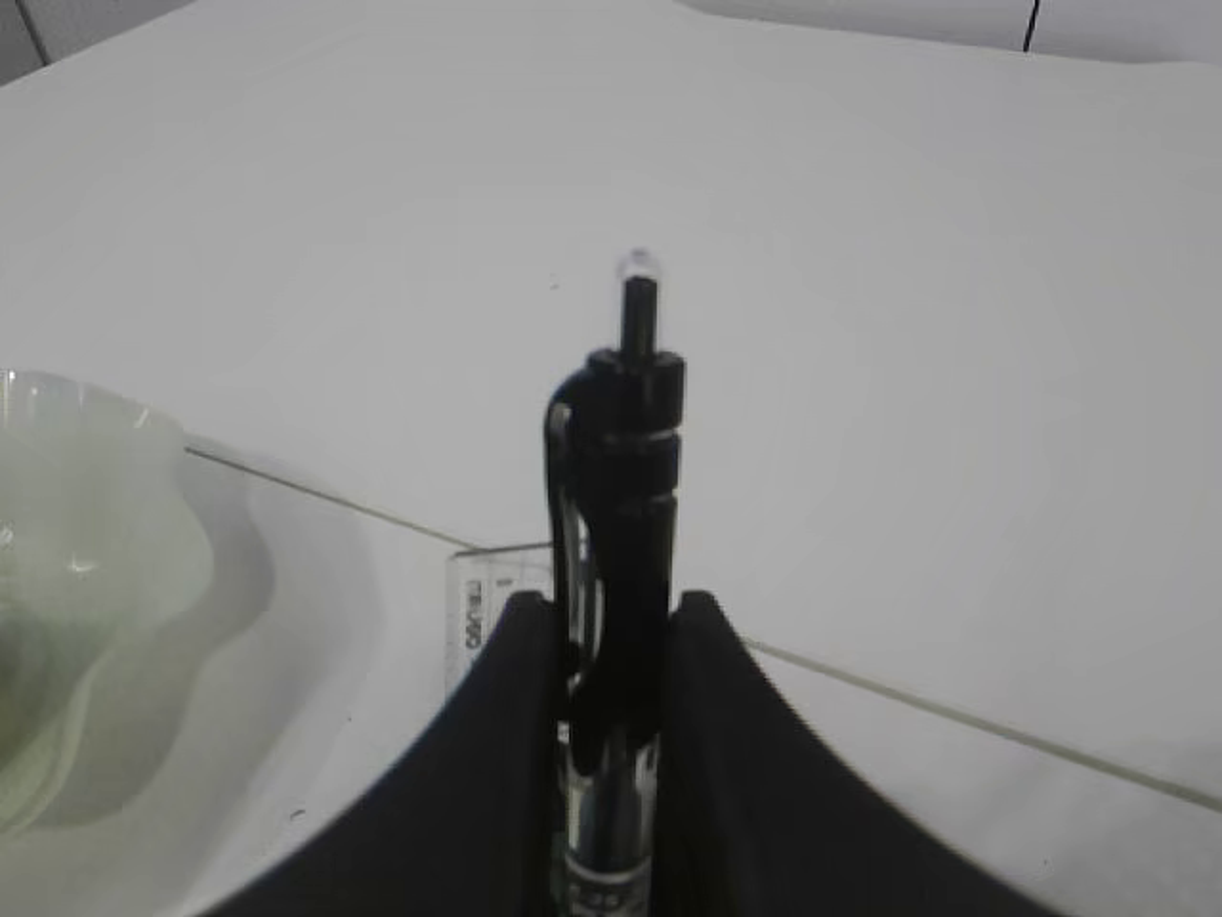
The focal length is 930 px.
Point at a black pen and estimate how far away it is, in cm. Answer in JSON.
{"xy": [613, 415], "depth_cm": 10.4}
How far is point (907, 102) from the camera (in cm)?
63.2
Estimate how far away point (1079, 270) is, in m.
0.468
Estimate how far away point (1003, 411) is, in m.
0.393
